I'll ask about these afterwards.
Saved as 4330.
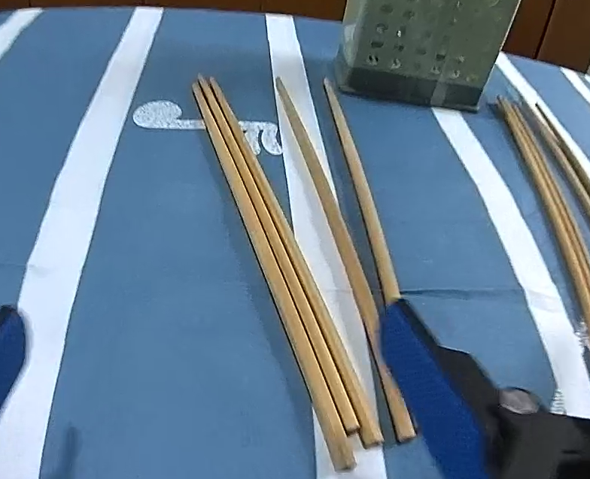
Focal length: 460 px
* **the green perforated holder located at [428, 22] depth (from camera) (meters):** 0.310
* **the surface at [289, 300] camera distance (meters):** 0.211
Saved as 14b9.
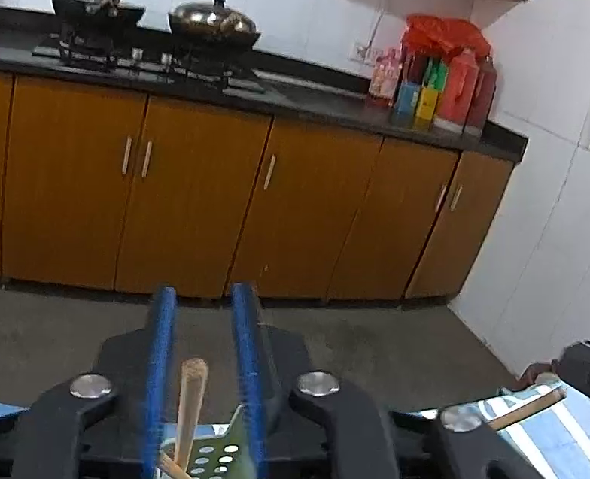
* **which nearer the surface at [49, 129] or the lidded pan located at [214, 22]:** surface at [49, 129]
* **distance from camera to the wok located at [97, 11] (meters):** 1.128
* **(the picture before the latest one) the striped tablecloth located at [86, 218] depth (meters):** 0.224
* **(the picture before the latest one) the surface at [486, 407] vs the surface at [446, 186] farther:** surface at [446, 186]
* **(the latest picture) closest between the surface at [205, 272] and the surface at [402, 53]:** surface at [205, 272]
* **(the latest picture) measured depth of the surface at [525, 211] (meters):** 1.847
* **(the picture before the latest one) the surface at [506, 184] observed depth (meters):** 0.312
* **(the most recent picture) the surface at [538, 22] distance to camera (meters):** 1.724
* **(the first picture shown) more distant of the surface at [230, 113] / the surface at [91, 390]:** surface at [230, 113]
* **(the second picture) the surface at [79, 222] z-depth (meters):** 1.292
